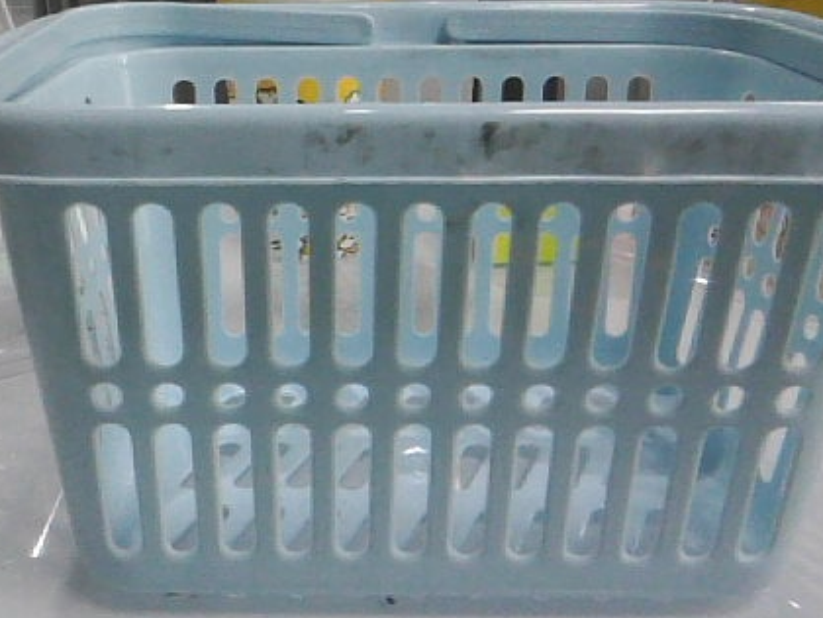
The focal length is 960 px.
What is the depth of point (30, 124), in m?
0.240
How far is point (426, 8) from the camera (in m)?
0.446
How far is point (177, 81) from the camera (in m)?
0.446
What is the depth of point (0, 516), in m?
0.393
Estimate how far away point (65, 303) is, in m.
0.285
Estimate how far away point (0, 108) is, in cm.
24.2
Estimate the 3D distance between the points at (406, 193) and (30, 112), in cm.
10.1
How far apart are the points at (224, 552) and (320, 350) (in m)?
0.084
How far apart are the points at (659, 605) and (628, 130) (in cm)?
18.6
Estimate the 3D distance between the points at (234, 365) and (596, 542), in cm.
13.6
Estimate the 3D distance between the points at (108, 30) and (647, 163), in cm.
27.7
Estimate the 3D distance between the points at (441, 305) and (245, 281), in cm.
5.7
